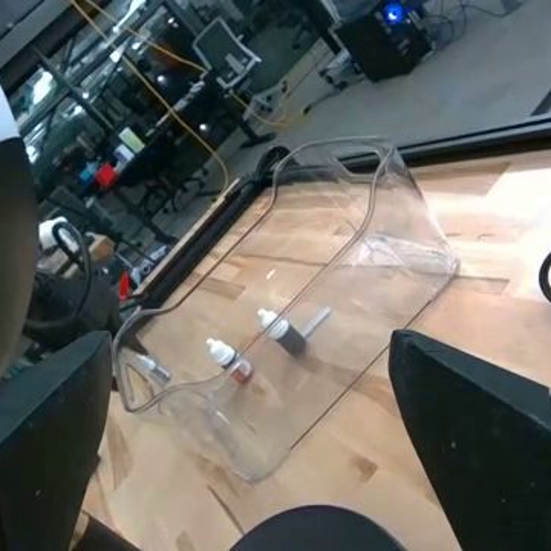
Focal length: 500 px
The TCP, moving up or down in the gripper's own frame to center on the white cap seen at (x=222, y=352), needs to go 0.17 m down.
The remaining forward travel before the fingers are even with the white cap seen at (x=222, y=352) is 0.30 m.
